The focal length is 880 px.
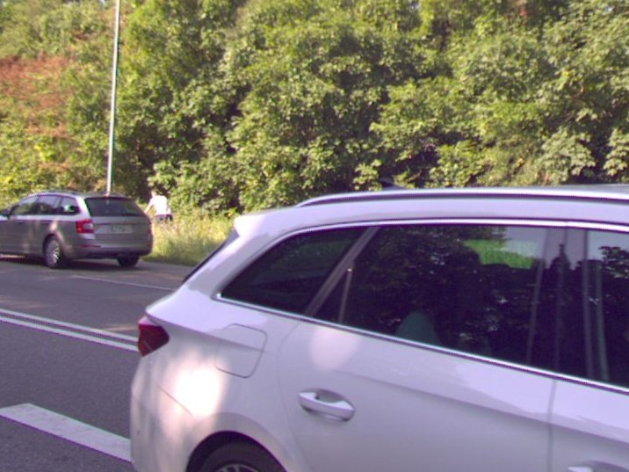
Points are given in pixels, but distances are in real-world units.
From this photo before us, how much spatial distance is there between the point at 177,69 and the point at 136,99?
2.31 meters

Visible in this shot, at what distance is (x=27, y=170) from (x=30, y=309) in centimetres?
2336

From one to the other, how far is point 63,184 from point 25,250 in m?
15.2

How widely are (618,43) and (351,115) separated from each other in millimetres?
9568

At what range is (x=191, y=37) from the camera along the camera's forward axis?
30205 millimetres

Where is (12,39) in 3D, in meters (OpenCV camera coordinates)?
(-13.21, -8.44, 39.56)

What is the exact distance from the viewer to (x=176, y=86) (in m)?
29.7

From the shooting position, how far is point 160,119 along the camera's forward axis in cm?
3064

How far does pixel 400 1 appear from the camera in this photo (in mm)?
25242

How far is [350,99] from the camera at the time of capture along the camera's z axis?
24.5m

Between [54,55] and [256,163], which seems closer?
[256,163]

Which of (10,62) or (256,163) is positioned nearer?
(256,163)

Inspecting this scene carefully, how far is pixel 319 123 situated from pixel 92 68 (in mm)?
11531

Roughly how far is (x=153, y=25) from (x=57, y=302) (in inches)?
772

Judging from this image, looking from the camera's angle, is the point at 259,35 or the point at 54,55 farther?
the point at 54,55

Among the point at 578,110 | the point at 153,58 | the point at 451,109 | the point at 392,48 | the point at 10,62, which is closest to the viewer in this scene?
the point at 578,110

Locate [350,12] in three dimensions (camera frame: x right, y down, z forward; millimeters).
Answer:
(1135, -6839, 27189)

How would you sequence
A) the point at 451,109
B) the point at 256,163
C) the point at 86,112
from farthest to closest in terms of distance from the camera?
the point at 86,112, the point at 256,163, the point at 451,109

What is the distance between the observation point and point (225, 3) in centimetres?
3146

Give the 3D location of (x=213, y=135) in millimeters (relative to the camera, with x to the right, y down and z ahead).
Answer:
(-3273, -3227, 29046)

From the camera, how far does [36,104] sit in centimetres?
3579

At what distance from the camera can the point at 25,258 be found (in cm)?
1781

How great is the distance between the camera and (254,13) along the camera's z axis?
91.0ft
